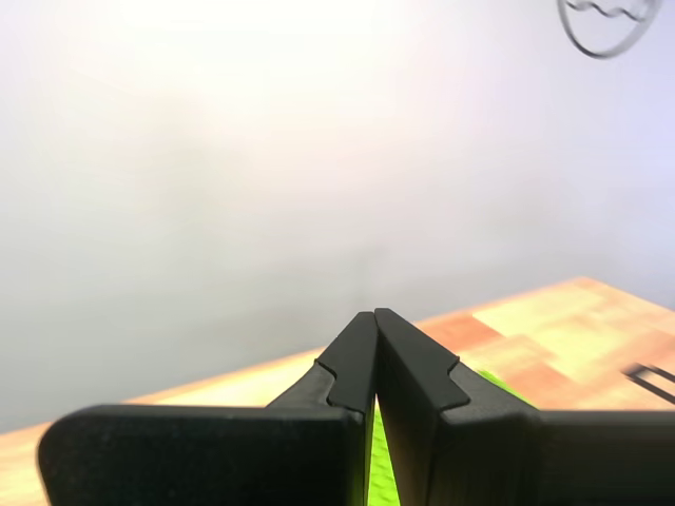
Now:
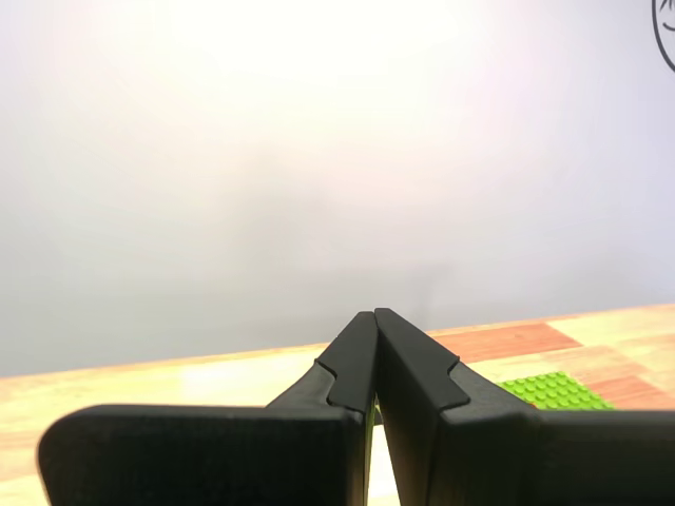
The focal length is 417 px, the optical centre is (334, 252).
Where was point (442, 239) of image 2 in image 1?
[373, 226]
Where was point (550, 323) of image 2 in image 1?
[475, 314]
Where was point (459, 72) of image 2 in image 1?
[379, 59]
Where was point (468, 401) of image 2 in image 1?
on the gripper
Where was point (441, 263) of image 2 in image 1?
[373, 248]
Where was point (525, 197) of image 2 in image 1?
[448, 178]
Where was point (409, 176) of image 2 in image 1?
[337, 167]
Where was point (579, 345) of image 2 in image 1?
[501, 336]
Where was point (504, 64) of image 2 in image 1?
[422, 50]
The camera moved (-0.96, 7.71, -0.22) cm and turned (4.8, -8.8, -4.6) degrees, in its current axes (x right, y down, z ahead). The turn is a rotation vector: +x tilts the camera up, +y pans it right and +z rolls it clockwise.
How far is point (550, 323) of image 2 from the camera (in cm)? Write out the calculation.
Match in image 1: (475, 314)
Lens distortion: small
Without the rotation = (475, 314) rotated by (-4.8, 8.8, 4.6) degrees = (547, 371)
Disparity in y = 371 - 323 = 48 px
Pixels from centre = 371 - 252 = 119 px
Depth = (focal length · move down - pixels from centre · move ahead) / disparity = (417 · 7.71 - 119 · (-0.22)) / 48 = (3215.07 - (-26.18)) / 48 = 3241.25 / 48 = 67.5 cm
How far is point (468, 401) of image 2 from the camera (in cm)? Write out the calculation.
Match in image 1: it moves with the camera, so can't triangulate
Depth by eye ≈ 6.0 cm
